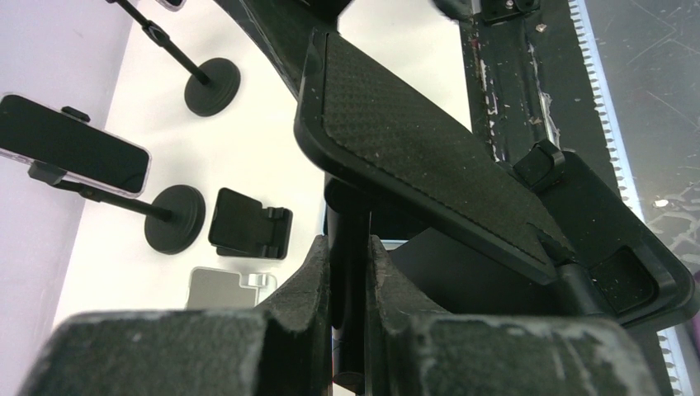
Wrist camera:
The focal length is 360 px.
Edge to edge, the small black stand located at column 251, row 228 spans 0.072 m.
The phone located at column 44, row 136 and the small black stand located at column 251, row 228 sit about 0.235 m from each other.
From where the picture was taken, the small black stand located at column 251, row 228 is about 0.450 m away.
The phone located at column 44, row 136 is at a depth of 0.374 m.
